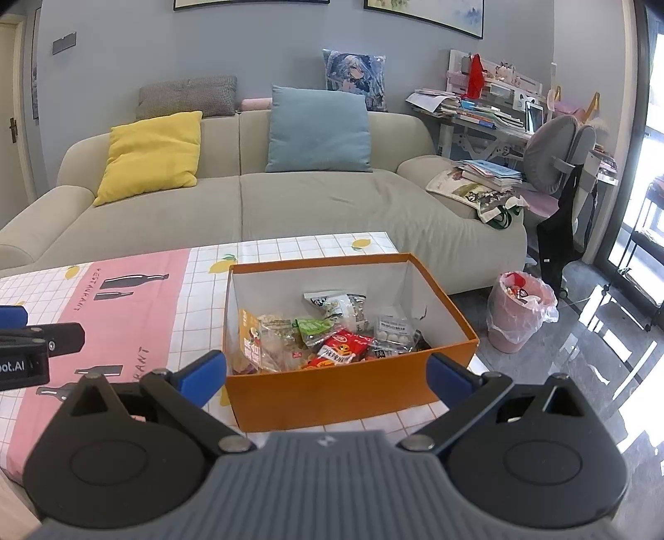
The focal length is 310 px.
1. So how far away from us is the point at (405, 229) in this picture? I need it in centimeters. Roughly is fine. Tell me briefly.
It's about 90 centimeters away.
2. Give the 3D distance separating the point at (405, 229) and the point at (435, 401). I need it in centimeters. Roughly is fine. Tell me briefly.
roughly 61 centimeters
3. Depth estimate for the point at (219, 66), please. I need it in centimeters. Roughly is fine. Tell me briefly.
Looks like 121 centimeters.
